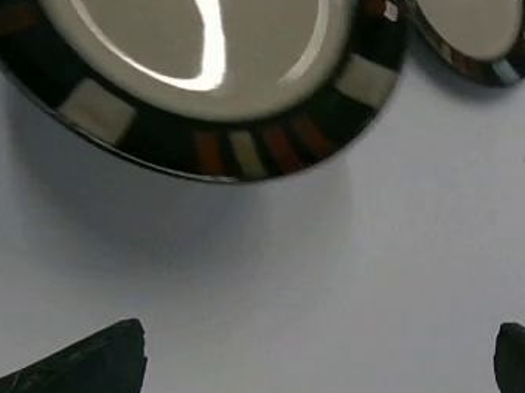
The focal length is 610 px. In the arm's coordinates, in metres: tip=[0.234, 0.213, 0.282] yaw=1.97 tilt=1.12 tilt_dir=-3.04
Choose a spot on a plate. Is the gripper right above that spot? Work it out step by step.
Plate: pixel (213, 33)
Spot straight below the gripper: (104, 348)
Error right in the image ≈ 0.020 m
Error up in the image ≈ 0.155 m
Image right, in the arm's axes = (cos(yaw), sin(yaw)) = (cos(1.97), sin(1.97)) = (-0.389, 0.921)
Image up, in the arm's axes = (-sin(yaw), cos(yaw)) = (-0.921, -0.389)
Move = error right * image right + error up * image up = 0.020 * (-0.389, 0.921) + 0.155 * (-0.921, -0.389) = (-0.151, -0.042) m
Target = tip + move = (0.234, 0.213) + (-0.151, -0.042) = (0.083, 0.171) m
Length of the move = sqrt((-0.151)^2 + (-0.042)^2) = 0.157 m
Lined up (within 0.02 m)? 0.157 >= 0.02, so no
